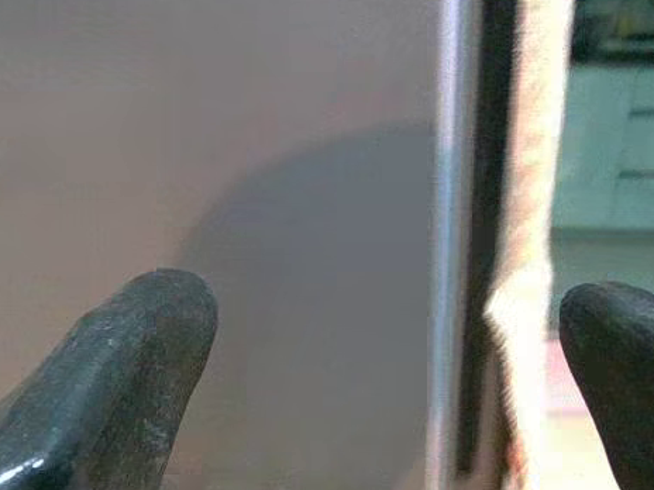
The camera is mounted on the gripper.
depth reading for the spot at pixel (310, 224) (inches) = 9
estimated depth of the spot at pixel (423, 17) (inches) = 7
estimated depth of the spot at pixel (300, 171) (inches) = 9
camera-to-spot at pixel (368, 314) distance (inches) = 9
